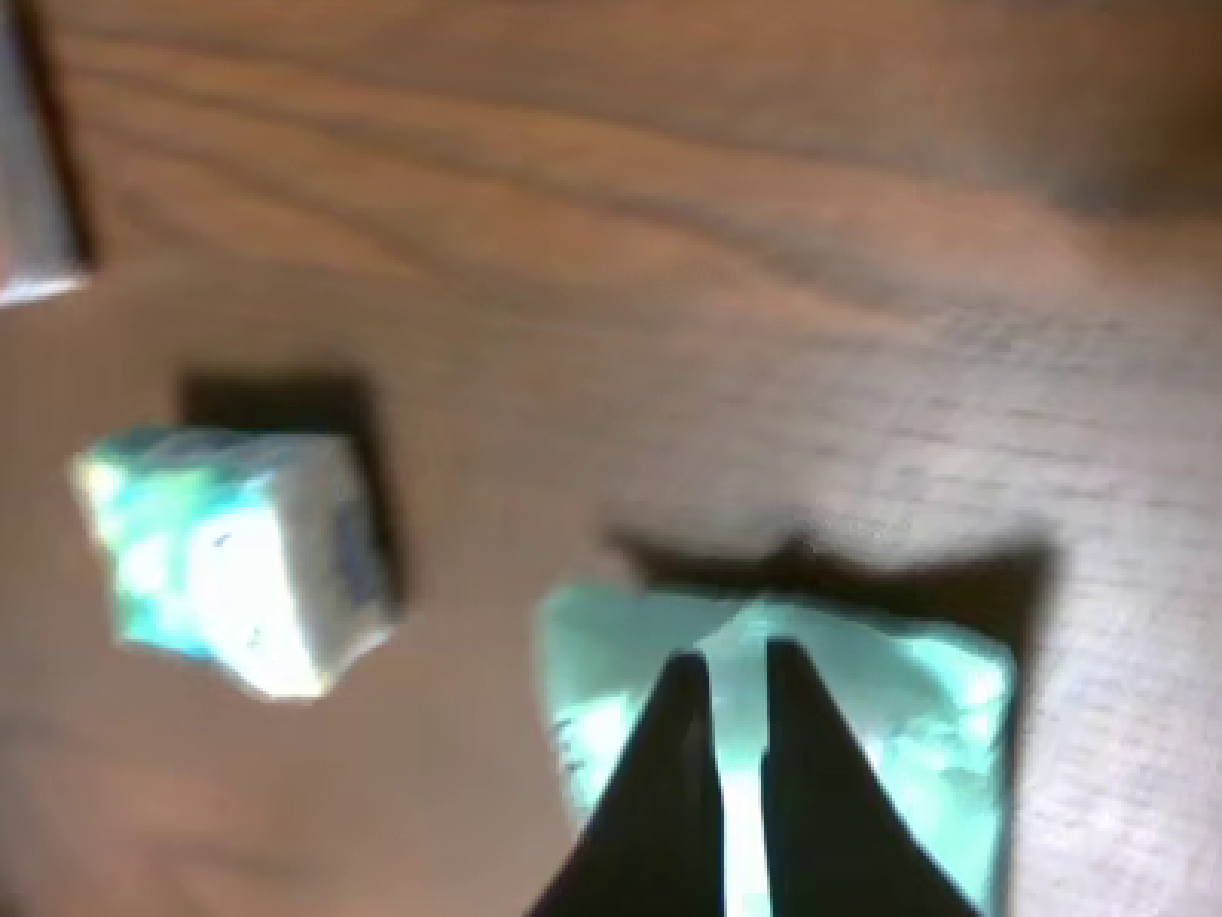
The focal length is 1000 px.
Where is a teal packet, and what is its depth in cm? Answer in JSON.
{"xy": [224, 508], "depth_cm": 20.0}
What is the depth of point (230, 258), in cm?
22.7
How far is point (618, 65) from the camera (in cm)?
16.1
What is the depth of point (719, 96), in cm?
15.4
